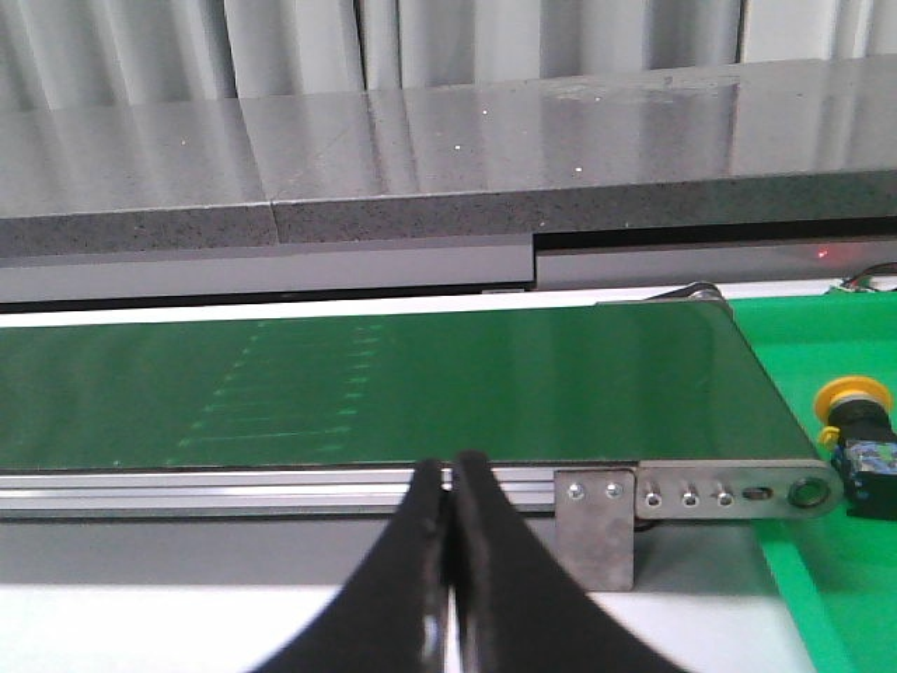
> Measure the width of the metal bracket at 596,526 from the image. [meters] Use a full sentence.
The physical width of the metal bracket at 596,526 comes out to 0.033 m.
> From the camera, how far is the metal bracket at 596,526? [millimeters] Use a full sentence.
The distance between the lens and the metal bracket at 596,526 is 303 mm.
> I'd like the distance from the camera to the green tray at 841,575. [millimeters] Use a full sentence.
The green tray at 841,575 has a depth from the camera of 314 mm.
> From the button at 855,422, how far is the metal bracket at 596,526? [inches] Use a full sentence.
The Euclidean distance from the button at 855,422 to the metal bracket at 596,526 measures 6.5 in.
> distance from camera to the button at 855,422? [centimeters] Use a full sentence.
The z-distance from the camera to the button at 855,422 is 36.5 cm.
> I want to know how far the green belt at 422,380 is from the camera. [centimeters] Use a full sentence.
From where the picture was taken, the green belt at 422,380 is about 36.5 cm away.
